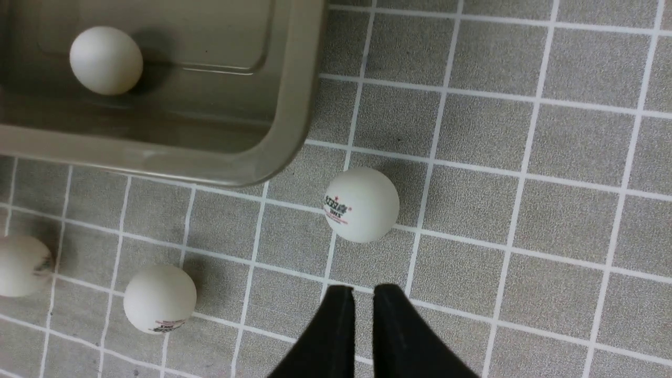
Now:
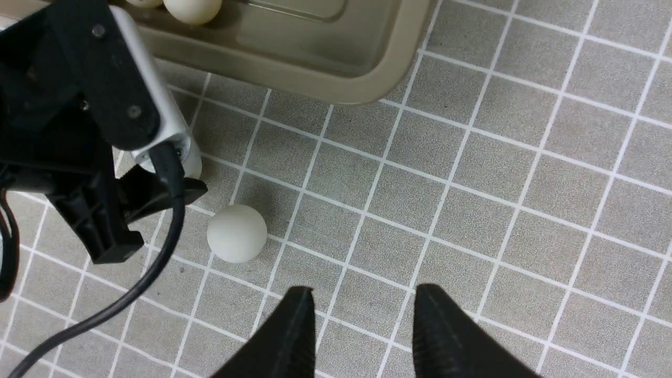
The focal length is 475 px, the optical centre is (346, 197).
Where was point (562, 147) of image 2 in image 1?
[550, 166]
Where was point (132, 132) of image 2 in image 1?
moved
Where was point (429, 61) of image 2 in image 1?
[370, 90]
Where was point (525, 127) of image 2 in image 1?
[499, 149]
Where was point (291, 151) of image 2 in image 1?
[233, 220]
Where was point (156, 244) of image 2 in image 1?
[107, 346]
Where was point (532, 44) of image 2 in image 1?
[490, 46]
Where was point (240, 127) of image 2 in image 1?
[174, 201]
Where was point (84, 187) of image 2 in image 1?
moved
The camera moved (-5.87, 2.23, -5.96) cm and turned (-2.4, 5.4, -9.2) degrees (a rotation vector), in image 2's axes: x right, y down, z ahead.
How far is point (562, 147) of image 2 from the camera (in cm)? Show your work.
Same point in image 1: (550, 166)
Lens distortion: small
Without the rotation = (550, 166) rotated by (2.4, -5.4, 9.2) degrees = (503, 176)
Disparity in x = 503 − 562 = -59 px
Pixels from centre = 503 − 346 = 157 px
Depth = (focal length × move right − pixels from centre × move ahead) / disparity = (475 × (-5.87) − 157 × (-5.96)) / (-59) = (-2788.25 − (-935.72)) / (-59) = -1852.53 / (-59) = 31.4 cm
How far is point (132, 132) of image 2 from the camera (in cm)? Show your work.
Same point in image 1: it moved, so can't triangulate
Depth by eye ≈ 22.0 cm
